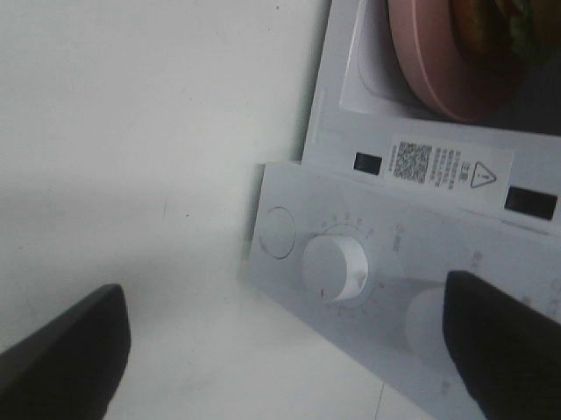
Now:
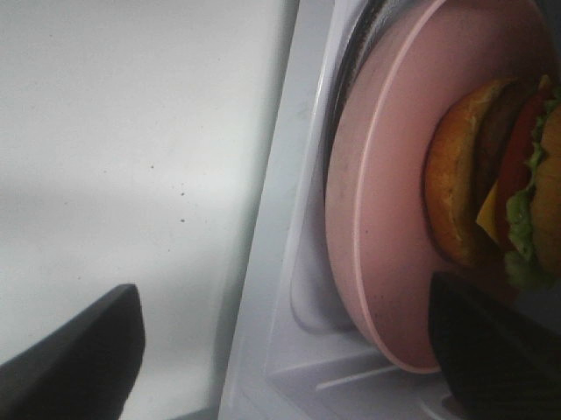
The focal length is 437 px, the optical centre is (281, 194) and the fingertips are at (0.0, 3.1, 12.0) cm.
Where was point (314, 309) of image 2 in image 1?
[377, 84]
